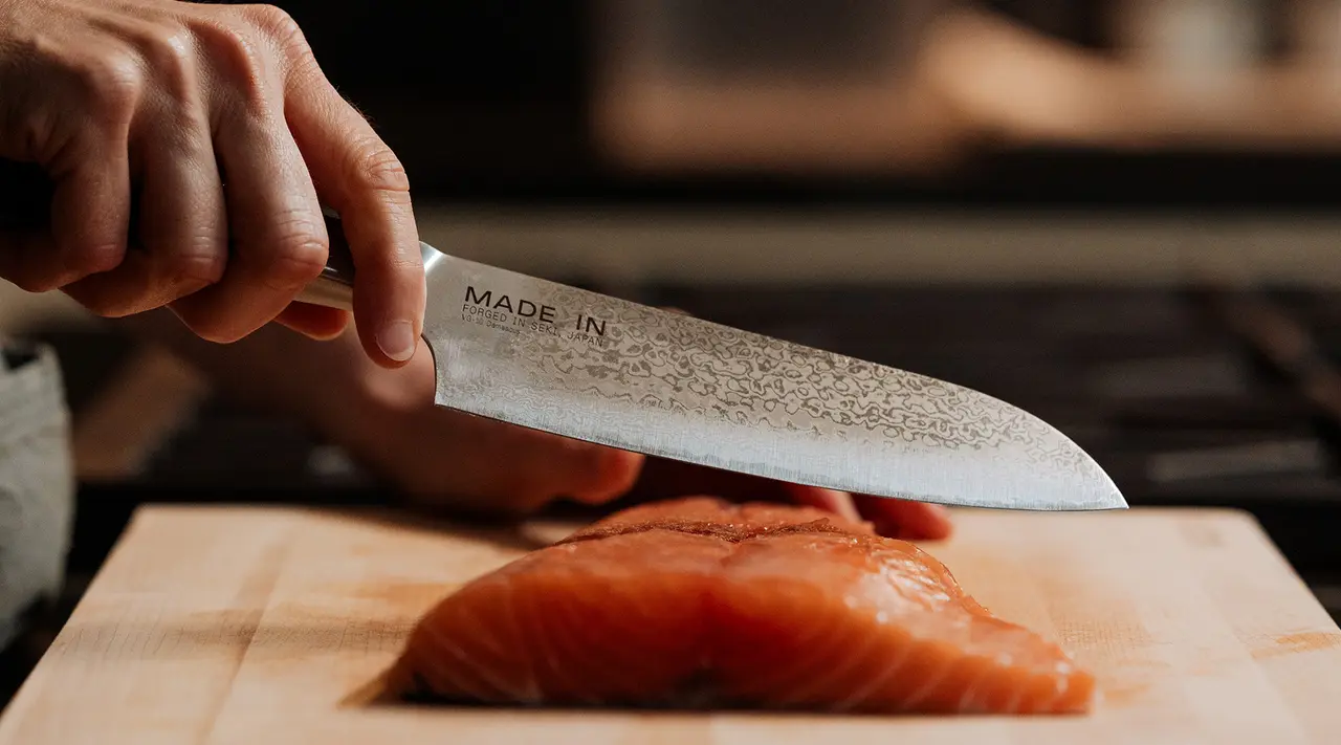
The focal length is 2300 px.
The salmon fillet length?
around 15.7 cm
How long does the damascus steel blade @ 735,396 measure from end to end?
It's 18.2 cm long.
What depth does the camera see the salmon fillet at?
54.6 cm or so.
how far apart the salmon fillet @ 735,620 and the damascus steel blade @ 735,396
Approximately 6.8 cm.
